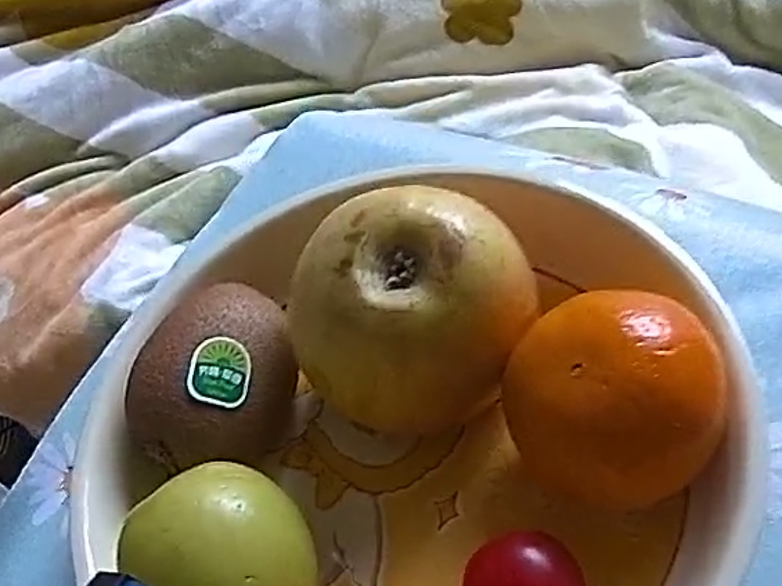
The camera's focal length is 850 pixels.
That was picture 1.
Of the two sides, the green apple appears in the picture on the left.
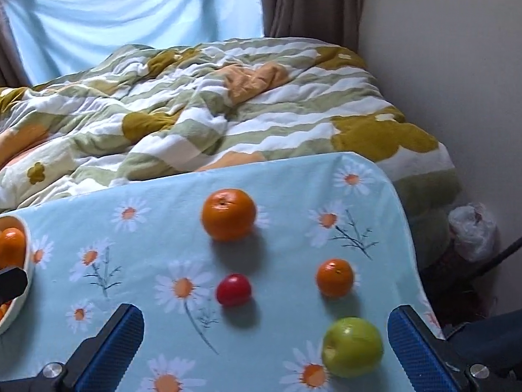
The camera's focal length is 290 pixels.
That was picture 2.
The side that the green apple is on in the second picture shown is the right.
